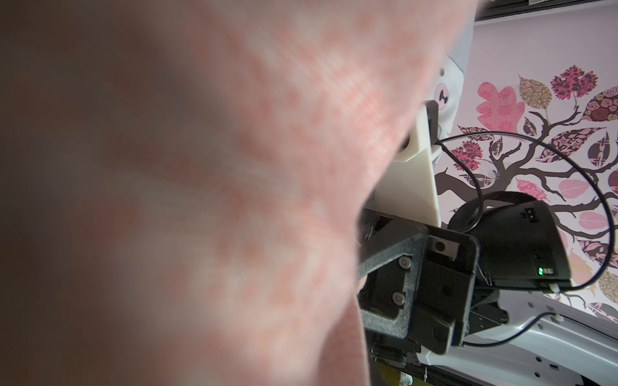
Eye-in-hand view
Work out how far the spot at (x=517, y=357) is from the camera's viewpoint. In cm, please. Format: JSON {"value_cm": 29.7}
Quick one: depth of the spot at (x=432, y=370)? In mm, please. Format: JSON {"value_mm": 349}
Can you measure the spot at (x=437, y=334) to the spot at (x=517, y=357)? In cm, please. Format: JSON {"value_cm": 30.8}
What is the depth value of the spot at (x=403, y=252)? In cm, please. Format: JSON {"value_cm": 12.4}
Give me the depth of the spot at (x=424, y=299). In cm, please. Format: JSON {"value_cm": 13.6}
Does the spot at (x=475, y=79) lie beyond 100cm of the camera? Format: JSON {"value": false}
